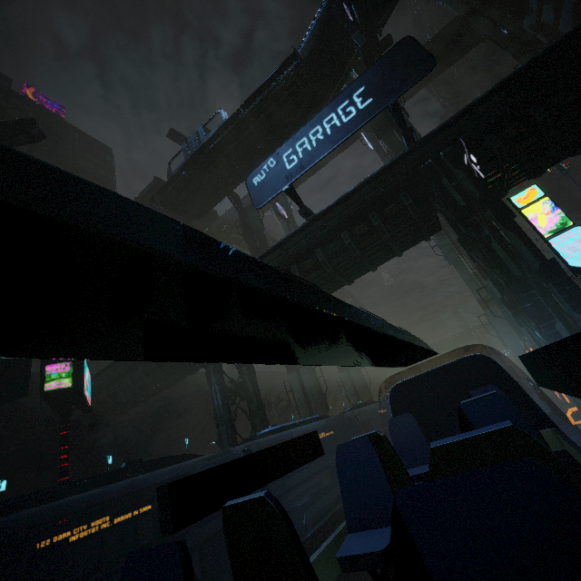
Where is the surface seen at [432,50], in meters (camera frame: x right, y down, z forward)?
(18.20, -30.76, 37.22)

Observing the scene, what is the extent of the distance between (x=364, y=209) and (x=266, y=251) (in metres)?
4.56

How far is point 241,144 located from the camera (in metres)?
26.1

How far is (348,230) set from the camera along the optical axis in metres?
12.3

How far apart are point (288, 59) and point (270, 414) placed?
36854 mm

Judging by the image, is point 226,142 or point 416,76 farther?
point 226,142

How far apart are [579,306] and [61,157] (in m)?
60.4

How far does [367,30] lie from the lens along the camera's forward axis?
24062mm

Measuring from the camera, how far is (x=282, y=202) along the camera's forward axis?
4278cm

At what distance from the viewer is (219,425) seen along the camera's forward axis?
14.1 metres

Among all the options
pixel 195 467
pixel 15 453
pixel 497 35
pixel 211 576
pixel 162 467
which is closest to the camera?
pixel 162 467

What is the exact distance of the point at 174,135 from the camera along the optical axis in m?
41.3

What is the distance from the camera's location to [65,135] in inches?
1881

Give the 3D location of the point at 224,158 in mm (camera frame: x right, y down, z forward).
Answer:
(-6107, -12255, 26953)

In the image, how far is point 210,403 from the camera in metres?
30.0

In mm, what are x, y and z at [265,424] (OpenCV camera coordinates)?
(-1350, 7242, 15711)

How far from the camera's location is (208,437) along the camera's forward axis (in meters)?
28.1

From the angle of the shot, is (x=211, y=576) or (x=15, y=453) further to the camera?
(x=15, y=453)

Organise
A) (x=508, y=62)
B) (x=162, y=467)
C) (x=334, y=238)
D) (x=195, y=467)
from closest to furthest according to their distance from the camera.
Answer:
(x=162, y=467) → (x=334, y=238) → (x=195, y=467) → (x=508, y=62)

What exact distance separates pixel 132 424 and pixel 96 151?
50764 millimetres

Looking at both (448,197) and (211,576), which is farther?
(448,197)

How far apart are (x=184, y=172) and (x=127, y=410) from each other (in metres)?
21.6

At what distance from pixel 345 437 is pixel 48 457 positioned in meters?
18.6
